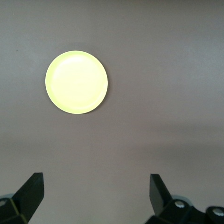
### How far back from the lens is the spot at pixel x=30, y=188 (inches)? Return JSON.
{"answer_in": 4.9}

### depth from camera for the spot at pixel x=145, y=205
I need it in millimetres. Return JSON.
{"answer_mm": 597}

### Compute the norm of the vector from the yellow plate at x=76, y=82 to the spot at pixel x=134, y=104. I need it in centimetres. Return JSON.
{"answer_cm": 18.7}

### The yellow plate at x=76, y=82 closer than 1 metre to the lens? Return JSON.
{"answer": true}

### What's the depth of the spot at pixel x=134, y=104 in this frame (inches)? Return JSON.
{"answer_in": 21.9}

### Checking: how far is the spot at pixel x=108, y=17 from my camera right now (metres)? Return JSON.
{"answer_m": 0.521}

